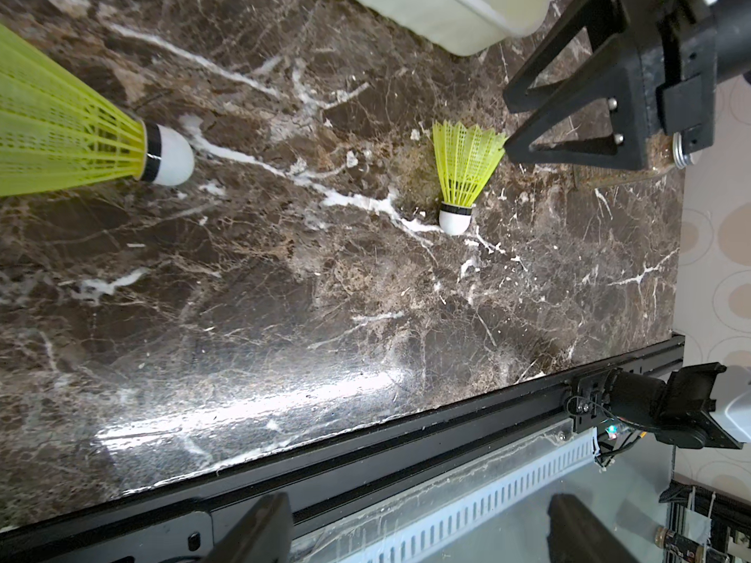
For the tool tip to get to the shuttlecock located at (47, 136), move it 139 mm to the left, 82 mm up and 84 mm forward.
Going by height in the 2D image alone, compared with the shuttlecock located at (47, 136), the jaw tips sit lower.
